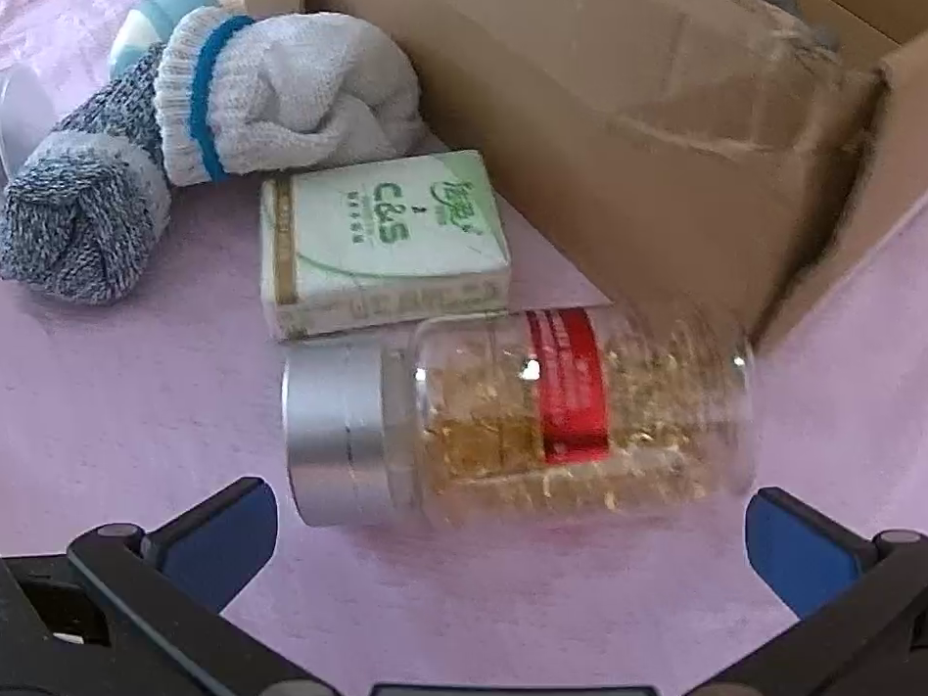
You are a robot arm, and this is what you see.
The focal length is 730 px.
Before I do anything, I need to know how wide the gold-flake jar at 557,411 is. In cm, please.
approximately 4.0cm
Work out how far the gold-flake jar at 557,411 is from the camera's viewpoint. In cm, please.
approximately 13.4cm
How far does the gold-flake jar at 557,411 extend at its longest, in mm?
approximately 90mm
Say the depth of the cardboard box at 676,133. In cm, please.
approximately 13.6cm
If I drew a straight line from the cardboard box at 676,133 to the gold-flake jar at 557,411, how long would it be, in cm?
approximately 5.8cm
